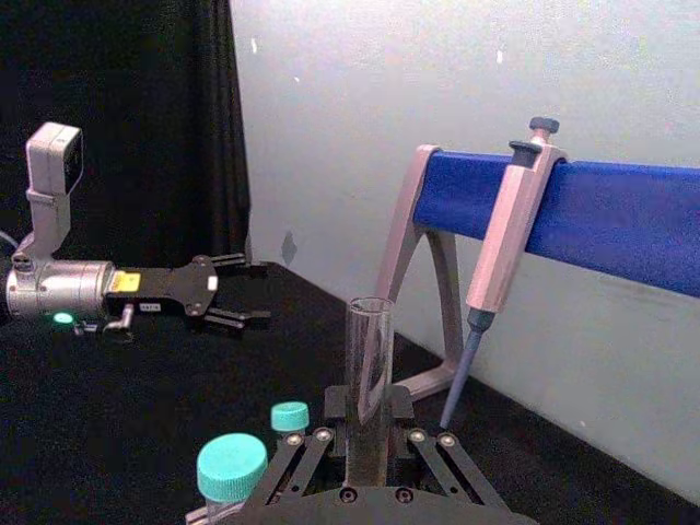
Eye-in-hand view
Question: does the test tube seen at (370, 378) sit further than 23cm away from the lens
Write 1 for yes and 0 for no.
Answer: 0

Question: The spot at (324, 167) is how far from the camera? Reply in plain English.
Answer: The depth of the spot at (324, 167) is 74.5cm.

Question: Estimate the distance between the camera and the spot at (92, 498). Reply in plain English.
Answer: From where the picture was taken, the spot at (92, 498) is about 33.6cm away.

Question: Does the spot at (571, 364) or the spot at (324, 442) sit farther from the camera? Reply in plain English.
Answer: Between the spot at (571, 364) and the spot at (324, 442), the object deeper in the scene is the spot at (571, 364).

Question: Any idea how far the spot at (92, 498) is from the test tube seen at (370, 378)? Reply in plain English.
Answer: The segment joining the spot at (92, 498) and the test tube seen at (370, 378) has a length of 32.1cm.

Question: depth of the spot at (580, 401)
Reply in plain English.
Answer: Relative to the camera, the spot at (580, 401) sits at a depth of 41.8cm.

